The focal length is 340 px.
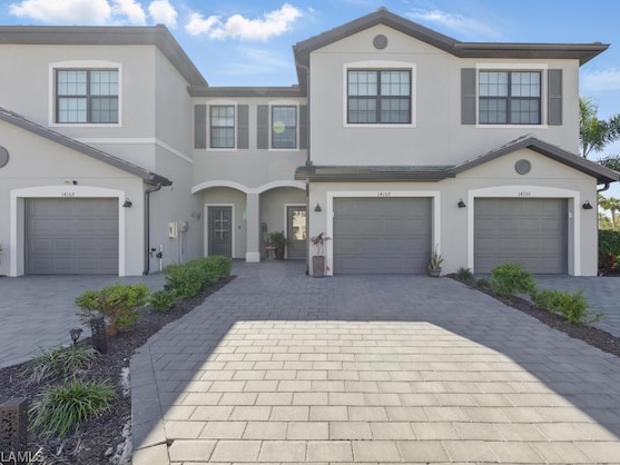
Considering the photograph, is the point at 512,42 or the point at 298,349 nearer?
the point at 298,349

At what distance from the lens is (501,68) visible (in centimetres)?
1074

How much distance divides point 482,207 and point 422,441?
9.38m

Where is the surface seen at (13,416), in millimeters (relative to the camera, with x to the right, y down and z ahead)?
(-2097, 1308, 2536)

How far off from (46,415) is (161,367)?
1.18m

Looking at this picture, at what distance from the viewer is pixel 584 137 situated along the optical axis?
1321cm

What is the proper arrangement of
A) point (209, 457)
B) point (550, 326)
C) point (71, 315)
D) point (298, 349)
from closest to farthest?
point (209, 457)
point (298, 349)
point (550, 326)
point (71, 315)

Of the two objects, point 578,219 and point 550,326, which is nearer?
point 550,326

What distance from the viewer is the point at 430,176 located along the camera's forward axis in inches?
393

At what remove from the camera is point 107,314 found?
489 cm

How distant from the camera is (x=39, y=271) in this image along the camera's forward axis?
10951mm

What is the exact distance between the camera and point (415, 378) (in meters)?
3.69

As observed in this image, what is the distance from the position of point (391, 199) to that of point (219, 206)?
817 centimetres

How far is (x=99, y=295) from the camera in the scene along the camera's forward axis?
491 centimetres

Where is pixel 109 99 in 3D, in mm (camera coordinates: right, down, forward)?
(-6357, -4239, 11260)

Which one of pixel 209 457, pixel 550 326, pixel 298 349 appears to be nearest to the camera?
pixel 209 457

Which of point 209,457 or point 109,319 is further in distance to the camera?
point 109,319

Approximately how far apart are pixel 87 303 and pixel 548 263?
11.9m

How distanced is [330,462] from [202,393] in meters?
1.55

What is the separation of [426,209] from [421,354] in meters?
7.00

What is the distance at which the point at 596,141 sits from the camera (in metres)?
13.1

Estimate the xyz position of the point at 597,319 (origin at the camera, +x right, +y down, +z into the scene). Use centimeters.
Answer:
(443, 135, 513)

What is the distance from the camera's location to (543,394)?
331 centimetres
